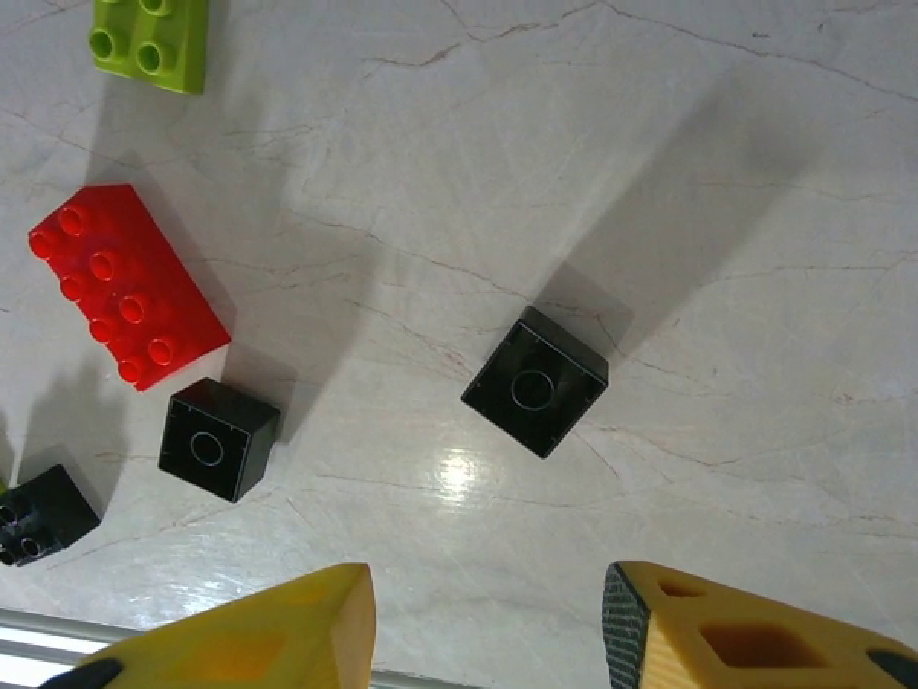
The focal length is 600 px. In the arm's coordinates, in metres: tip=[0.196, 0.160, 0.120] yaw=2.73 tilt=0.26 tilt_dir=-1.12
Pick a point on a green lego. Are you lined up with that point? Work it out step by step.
Green lego: pixel (142, 38)
Going straight down, the gripper lands at: (546, 402)
Offset right in the picture: about -0.122 m
Offset up in the picture: about 0.105 m
Picture right, in the arm's axes = (cos(yaw), sin(yaw)) = (cos(2.73), sin(2.73)) = (-0.916, 0.400)
Picture up, in the arm's axes = (-sin(yaw), cos(yaw)) = (-0.400, -0.916)
Move = offset right * picture right + offset up * picture up = -0.122 * (-0.916, 0.400) + 0.105 * (-0.400, -0.916) = (0.070, -0.145) m
Target = tip + move = (0.196, 0.160) + (0.070, -0.145) = (0.266, 0.015) m
Length of the move = sqrt(0.070^2 + (-0.145)^2) = 0.161 m
Lined up (within 0.02 m)? 0.161 >= 0.02, so no
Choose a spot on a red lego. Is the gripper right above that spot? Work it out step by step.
Red lego: pixel (101, 243)
Going straight down, the gripper lands at: (546, 402)
Offset right in the picture: about -0.143 m
Offset up in the picture: about 0.046 m
Picture right, in the arm's axes = (cos(yaw), sin(yaw)) = (cos(2.73), sin(2.73)) = (-0.916, 0.400)
Picture up, in the arm's axes = (-sin(yaw), cos(yaw)) = (-0.400, -0.916)
Move = offset right * picture right + offset up * picture up = -0.143 * (-0.916, 0.400) + 0.046 * (-0.400, -0.916) = (0.113, -0.099) m
Target = tip + move = (0.196, 0.160) + (0.113, -0.099) = (0.309, 0.061) m
Length of the move = sqrt(0.113^2 + (-0.099)^2) = 0.150 m
Lined up (within 0.02 m)? 0.150 >= 0.02, so no
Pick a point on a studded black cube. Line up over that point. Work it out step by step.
Studded black cube: pixel (45, 515)
Going straight down, the gripper lands at: (546, 402)
Offset right in the picture: about -0.203 m
Offset up in the picture: about -0.064 m
Picture right, in the arm's axes = (cos(yaw), sin(yaw)) = (cos(2.73), sin(2.73)) = (-0.916, 0.400)
Picture up, in the arm's axes = (-sin(yaw), cos(yaw)) = (-0.400, -0.916)
Move = offset right * picture right + offset up * picture up = -0.203 * (-0.916, 0.400) + (-0.064) * (-0.400, -0.916) = (0.212, -0.023) m
Target = tip + move = (0.196, 0.160) + (0.212, -0.023) = (0.408, 0.137) m
Length of the move = sqrt(0.212^2 + (-0.023)^2) = 0.213 m
Lined up to begin with (within 0.02 m)? 0.213 >= 0.02, so no
